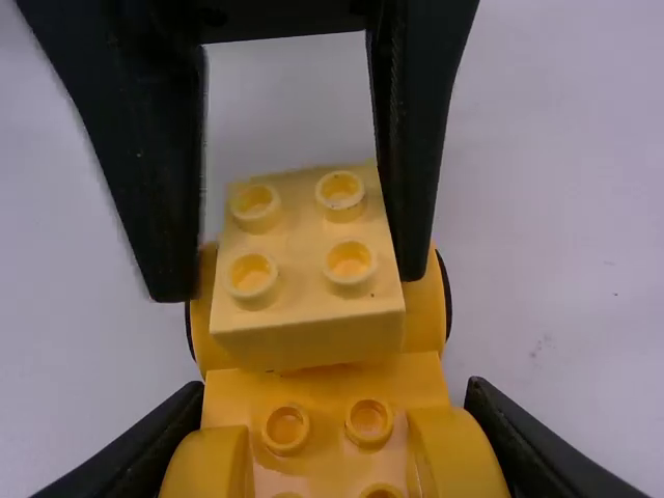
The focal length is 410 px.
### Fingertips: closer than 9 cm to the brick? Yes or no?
yes

